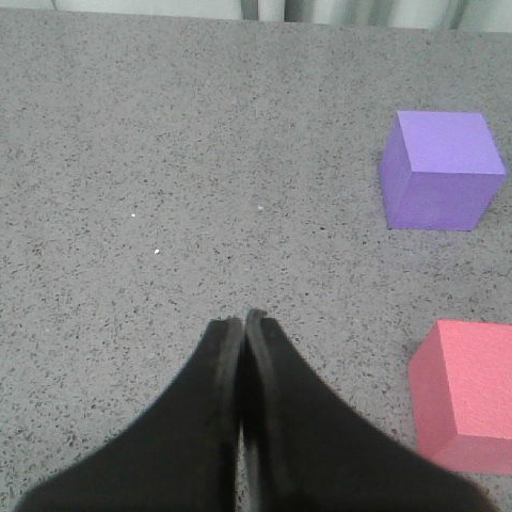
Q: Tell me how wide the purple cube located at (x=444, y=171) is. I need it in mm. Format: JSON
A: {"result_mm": 92}
